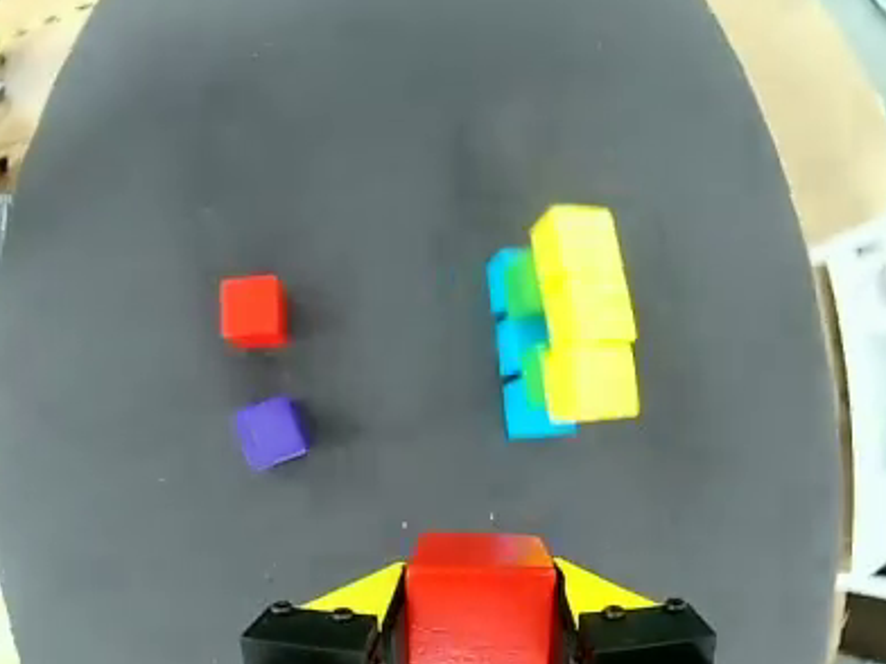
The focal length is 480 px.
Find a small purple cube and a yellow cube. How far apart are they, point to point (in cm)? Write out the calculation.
Small purple cube: at (267, 427), depth ≈ 20.9 cm
Yellow cube: at (588, 378), depth ≈ 19.4 cm
Offset across the image ≈ 14.8 cm
Depth offset = 20.9 − 19.4 = 1.5 cm
Straight-line distance = √(offset across the image² + depth offset²) = √(14.8² + 1.5²) = 14.9 cm
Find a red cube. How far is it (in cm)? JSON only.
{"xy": [252, 299], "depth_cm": 21.3}
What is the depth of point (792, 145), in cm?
138.8
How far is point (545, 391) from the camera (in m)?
0.224
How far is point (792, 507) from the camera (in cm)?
32.8
